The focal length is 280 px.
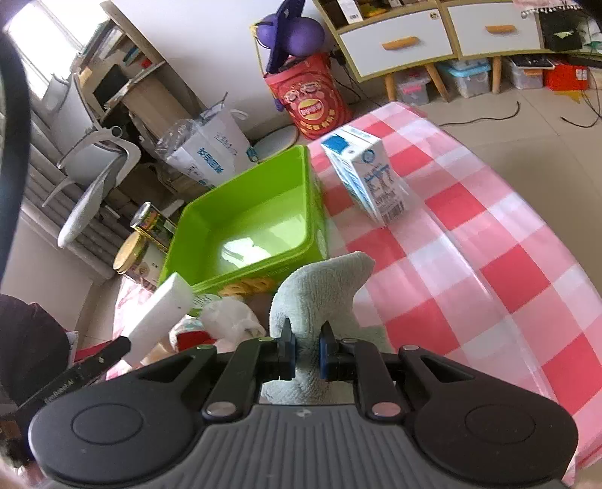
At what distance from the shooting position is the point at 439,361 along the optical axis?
0.08m

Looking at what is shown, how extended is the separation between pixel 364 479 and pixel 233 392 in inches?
1.50

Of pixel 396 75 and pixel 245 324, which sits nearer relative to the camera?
pixel 245 324

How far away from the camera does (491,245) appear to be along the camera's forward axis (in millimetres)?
235

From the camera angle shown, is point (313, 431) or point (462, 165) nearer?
point (313, 431)

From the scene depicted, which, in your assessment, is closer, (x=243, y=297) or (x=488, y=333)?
(x=488, y=333)

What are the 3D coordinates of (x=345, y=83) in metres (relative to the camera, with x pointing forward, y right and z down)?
(1.025, 0.184, -0.766)

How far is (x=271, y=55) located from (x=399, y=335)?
1010 mm

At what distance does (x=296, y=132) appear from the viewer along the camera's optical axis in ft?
4.06

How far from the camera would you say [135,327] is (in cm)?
22.1

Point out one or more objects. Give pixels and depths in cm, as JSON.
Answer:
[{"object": "pale green towel", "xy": [319, 285], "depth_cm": 13.4}, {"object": "foam block", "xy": [158, 319], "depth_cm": 23.1}]

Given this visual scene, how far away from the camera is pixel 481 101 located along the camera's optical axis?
0.78 metres

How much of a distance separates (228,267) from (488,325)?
357 millimetres

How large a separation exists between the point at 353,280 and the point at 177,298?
0.17 metres

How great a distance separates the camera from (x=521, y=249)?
214 millimetres

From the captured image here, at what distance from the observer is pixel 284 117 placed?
1.28 m

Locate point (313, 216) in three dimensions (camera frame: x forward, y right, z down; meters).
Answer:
(0.293, 0.011, -0.047)

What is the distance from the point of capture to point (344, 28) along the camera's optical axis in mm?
675
